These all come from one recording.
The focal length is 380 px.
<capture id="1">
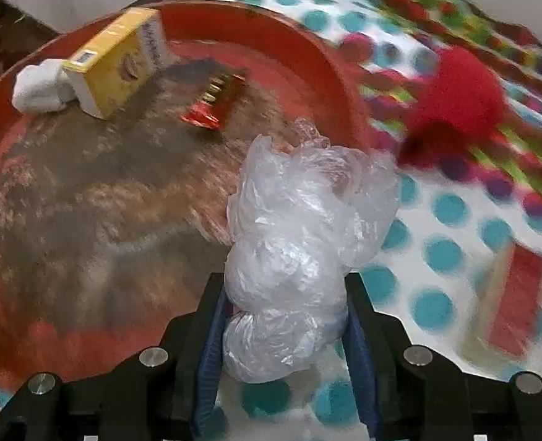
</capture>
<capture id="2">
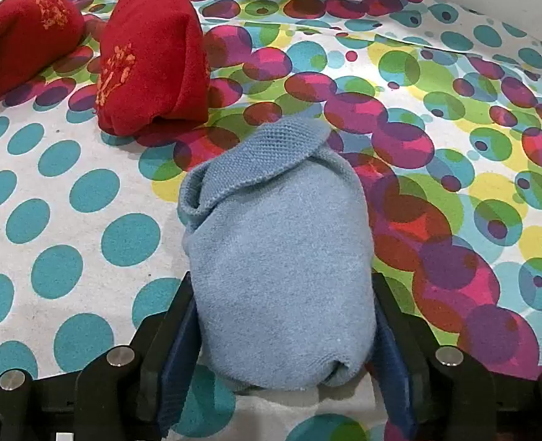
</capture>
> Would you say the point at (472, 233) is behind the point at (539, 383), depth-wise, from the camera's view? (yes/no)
Yes.
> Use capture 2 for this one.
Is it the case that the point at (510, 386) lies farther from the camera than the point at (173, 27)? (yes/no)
No.
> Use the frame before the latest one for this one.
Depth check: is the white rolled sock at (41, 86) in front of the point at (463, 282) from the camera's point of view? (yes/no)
No.
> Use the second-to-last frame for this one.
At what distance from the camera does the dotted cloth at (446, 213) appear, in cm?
21.4
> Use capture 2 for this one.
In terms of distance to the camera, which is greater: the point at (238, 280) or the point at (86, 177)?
point at (86, 177)
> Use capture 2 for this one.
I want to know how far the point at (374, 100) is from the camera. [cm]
18.4
